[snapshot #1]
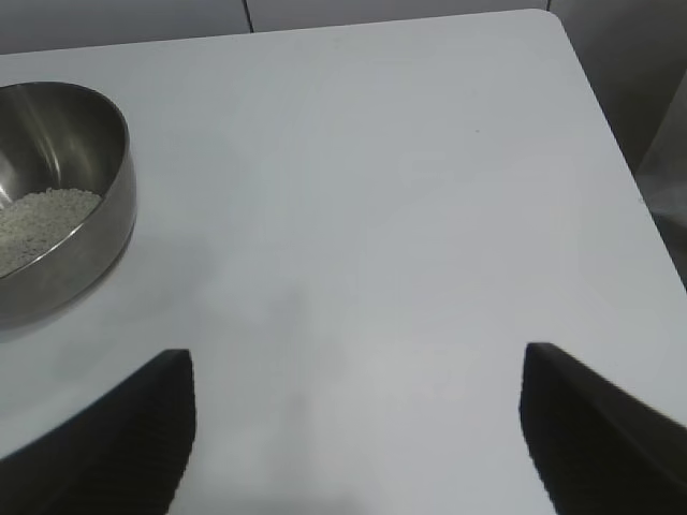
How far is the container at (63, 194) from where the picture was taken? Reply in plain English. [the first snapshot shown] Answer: Roughly 0.483 meters.
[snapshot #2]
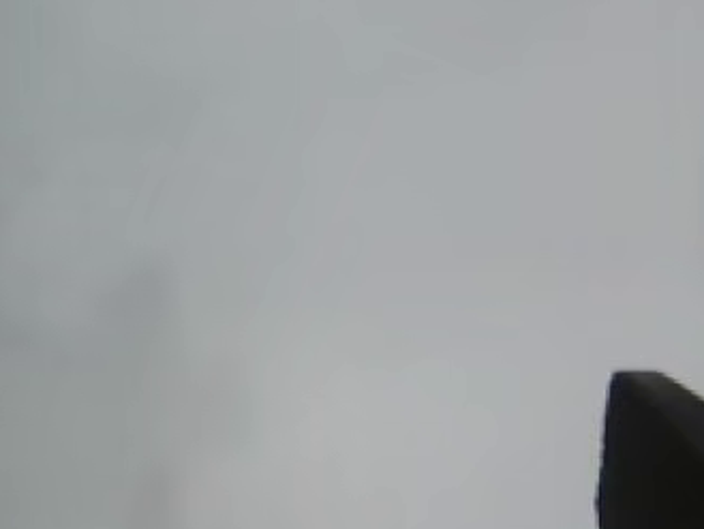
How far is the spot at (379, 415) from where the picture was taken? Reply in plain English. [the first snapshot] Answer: About 0.345 meters.
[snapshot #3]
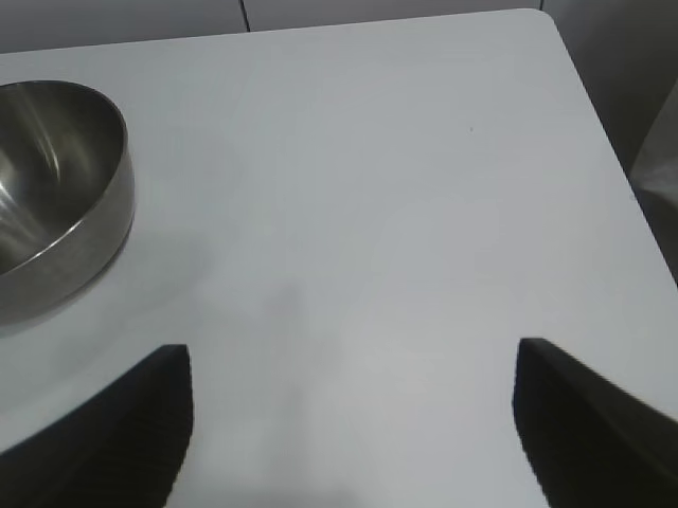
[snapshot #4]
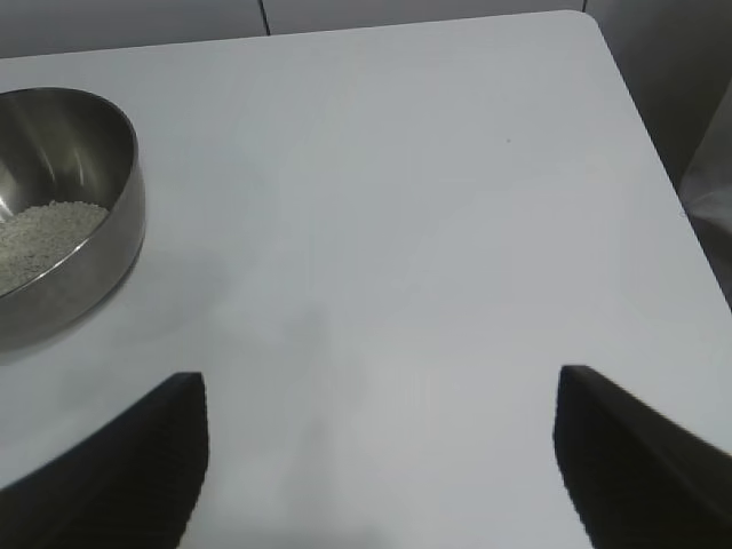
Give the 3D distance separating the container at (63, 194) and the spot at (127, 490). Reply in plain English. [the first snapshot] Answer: They're about 0.454 meters apart.
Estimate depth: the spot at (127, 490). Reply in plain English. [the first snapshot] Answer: The depth is 0.089 meters.
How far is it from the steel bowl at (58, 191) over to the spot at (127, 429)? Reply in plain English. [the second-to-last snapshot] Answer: That's roughly 0.454 meters.
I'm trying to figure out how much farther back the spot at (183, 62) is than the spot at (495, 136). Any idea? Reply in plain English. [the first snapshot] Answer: Depth difference is 0.103 meters.
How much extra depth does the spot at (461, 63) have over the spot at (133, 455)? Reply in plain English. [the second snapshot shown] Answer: It's 0.114 meters farther away.
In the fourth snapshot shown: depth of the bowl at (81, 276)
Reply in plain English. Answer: The depth is 0.368 meters.
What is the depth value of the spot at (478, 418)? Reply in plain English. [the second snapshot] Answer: That's 0.376 meters.
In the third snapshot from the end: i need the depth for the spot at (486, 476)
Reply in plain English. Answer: 0.364 meters, roughly.
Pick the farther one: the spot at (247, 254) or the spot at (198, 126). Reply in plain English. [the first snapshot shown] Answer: The spot at (198, 126) is further.
